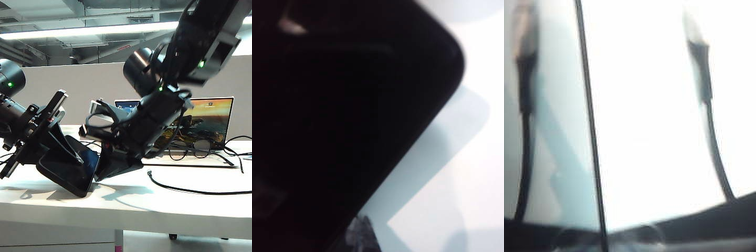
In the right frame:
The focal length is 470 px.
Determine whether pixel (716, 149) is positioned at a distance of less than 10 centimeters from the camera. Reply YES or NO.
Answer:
NO
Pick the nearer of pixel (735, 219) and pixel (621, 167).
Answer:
Pixel (735, 219)
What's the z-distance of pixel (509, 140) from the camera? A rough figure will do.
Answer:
13 centimeters
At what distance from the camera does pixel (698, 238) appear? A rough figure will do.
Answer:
13 centimeters
